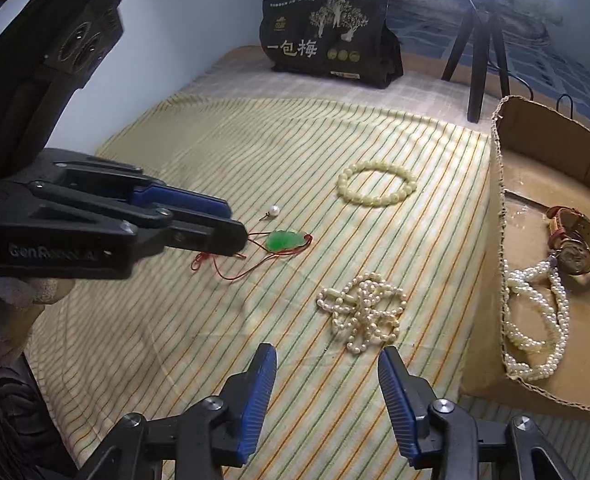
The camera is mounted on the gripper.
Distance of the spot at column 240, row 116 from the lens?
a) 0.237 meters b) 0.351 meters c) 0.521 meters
b
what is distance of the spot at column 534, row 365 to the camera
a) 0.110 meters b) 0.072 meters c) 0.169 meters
a
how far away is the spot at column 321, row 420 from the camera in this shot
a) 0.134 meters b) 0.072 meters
a
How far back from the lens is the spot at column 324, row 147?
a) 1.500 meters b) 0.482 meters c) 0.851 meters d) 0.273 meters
d
